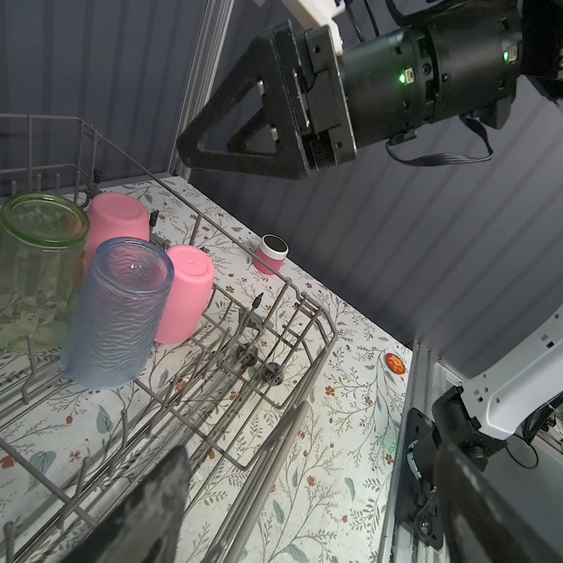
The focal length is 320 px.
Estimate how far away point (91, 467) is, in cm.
31.3
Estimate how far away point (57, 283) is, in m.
0.283
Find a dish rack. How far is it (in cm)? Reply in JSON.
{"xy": [181, 415], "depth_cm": 36.5}
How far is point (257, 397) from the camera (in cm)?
45.7
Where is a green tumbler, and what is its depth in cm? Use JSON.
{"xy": [34, 264], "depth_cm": 26.4}
